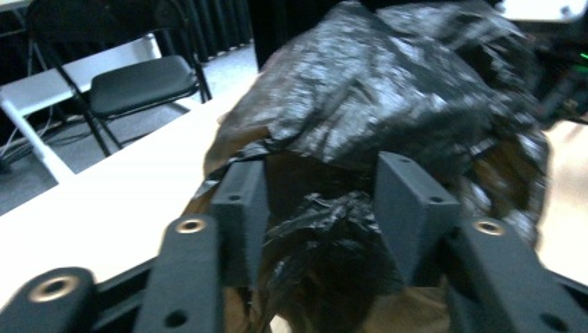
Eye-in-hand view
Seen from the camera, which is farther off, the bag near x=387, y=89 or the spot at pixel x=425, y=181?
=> The bag near x=387, y=89
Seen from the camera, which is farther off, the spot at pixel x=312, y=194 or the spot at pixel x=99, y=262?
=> The spot at pixel x=99, y=262
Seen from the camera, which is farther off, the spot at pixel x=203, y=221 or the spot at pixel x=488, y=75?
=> The spot at pixel x=488, y=75
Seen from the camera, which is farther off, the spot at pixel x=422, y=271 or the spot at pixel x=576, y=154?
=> The spot at pixel x=576, y=154
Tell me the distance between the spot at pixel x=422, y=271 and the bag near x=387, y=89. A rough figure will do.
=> 9 centimeters
